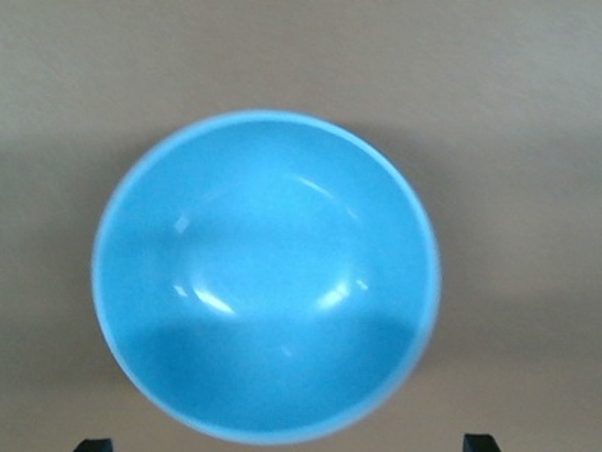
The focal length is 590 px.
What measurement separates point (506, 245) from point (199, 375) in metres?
0.16

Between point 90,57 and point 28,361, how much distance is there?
14.9 cm

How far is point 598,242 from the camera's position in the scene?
289mm

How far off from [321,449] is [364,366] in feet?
0.25

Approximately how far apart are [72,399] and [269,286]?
0.12 metres

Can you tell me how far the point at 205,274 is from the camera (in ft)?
0.89

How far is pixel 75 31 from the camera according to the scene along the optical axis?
0.27 meters

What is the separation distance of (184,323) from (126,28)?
134 millimetres

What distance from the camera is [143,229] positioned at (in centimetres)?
24.1

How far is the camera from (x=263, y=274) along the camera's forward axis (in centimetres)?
27.5

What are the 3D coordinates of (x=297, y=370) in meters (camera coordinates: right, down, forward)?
(-0.002, 0.066, 0.270)

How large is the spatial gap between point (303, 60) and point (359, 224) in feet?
0.26

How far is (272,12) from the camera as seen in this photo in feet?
0.87

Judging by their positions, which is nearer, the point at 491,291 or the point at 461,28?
the point at 461,28

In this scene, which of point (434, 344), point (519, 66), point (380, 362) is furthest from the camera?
point (434, 344)

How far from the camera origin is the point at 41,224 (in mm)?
280

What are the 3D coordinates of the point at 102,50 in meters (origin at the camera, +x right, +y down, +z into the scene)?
(-0.088, -0.078, 0.267)

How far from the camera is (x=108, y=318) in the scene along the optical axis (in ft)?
0.76

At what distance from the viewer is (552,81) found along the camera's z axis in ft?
0.90

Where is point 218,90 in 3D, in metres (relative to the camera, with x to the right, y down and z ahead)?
(-0.038, -0.062, 0.271)

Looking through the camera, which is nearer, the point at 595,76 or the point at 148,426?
the point at 595,76

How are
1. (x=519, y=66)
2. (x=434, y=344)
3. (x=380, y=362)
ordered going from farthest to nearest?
(x=434, y=344), (x=519, y=66), (x=380, y=362)

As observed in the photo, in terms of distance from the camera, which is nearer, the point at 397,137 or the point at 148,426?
the point at 397,137
